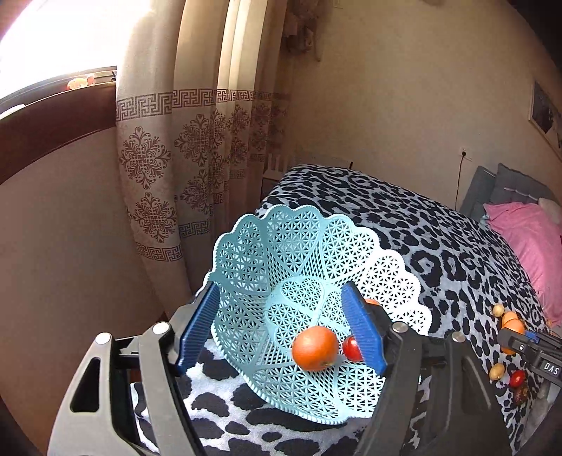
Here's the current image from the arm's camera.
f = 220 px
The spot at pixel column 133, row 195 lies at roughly 44.6 cm from the camera.
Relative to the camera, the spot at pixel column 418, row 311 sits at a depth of 18.4 cm.
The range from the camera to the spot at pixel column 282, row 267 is 23.1 cm.
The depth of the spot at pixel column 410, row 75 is 107.1 cm.
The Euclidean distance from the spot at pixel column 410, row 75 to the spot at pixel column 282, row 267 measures 175.3 cm.
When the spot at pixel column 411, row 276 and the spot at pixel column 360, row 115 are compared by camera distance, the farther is the spot at pixel column 360, row 115.
